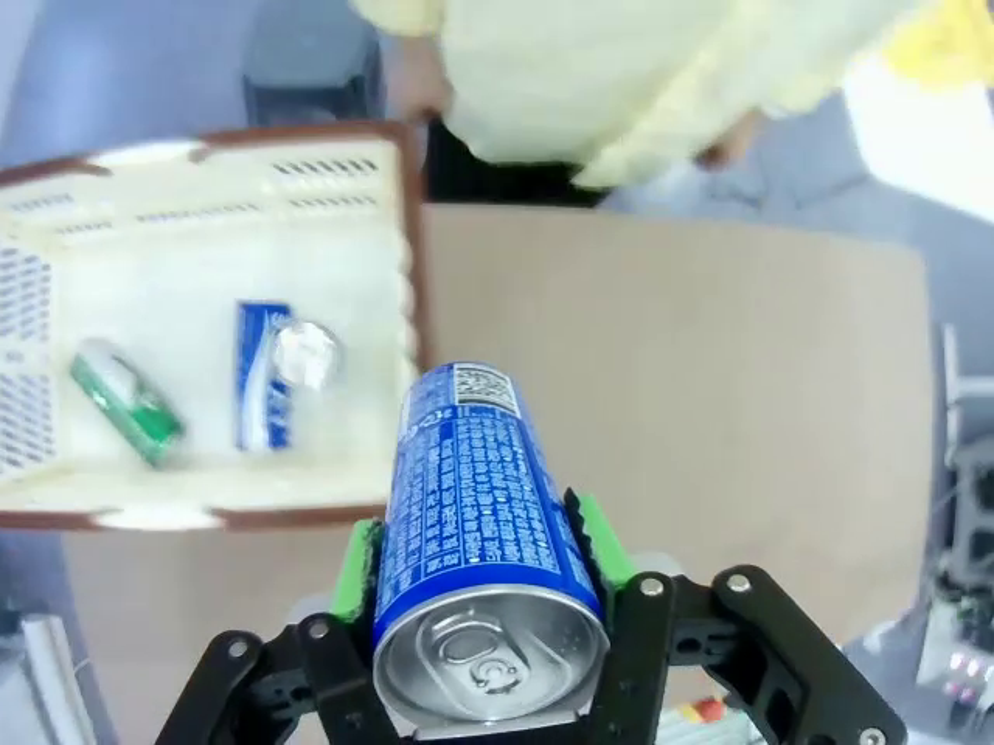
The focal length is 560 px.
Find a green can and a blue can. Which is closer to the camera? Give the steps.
Green can: pixel (125, 408), depth ~ 43.2 cm
Blue can: pixel (479, 528), depth ~ 11.6 cm
Compare the depths: 11.6 < 43.2
Closer to the camera: blue can
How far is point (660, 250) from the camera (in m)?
0.600
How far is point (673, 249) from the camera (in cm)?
60.3
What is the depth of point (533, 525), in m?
0.120
